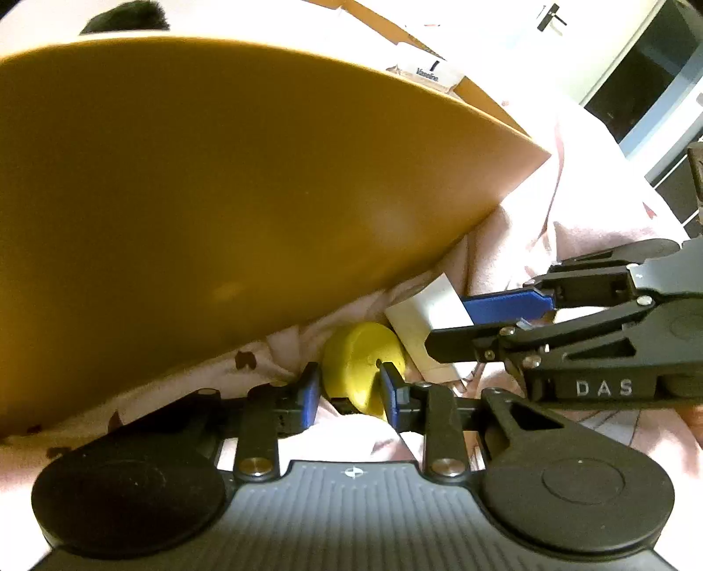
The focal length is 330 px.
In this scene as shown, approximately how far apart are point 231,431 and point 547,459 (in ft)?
0.266

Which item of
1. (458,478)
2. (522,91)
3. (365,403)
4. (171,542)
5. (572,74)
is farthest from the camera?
(572,74)

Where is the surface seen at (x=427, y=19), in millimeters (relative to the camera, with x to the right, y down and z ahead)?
(237, -876, 755)

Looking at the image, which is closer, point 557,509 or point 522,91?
point 557,509

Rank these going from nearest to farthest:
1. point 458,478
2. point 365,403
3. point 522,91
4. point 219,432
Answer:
1. point 458,478
2. point 219,432
3. point 365,403
4. point 522,91

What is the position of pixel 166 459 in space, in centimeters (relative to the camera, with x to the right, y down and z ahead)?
(-3.9, 3.4, 5.4)

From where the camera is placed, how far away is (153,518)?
1.53 inches

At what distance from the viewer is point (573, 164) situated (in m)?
0.201

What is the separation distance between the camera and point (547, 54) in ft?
5.051

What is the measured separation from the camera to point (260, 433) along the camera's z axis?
7.4 centimetres

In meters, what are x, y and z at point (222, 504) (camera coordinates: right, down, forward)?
(-0.024, 0.038, 0.047)

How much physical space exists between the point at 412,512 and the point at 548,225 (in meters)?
0.219

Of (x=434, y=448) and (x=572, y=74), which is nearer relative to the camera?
(x=434, y=448)

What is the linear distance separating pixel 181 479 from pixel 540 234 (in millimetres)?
242

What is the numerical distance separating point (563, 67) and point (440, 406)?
2.729m

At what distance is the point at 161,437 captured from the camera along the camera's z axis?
0.200 feet

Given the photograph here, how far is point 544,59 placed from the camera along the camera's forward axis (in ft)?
5.201

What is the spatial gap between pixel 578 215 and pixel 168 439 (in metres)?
0.255

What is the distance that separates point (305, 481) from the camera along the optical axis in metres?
0.055

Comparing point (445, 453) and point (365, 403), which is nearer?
point (445, 453)

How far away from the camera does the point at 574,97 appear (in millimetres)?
1837

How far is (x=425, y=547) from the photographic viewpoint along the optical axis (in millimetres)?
40

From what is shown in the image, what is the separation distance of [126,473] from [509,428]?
0.086 metres
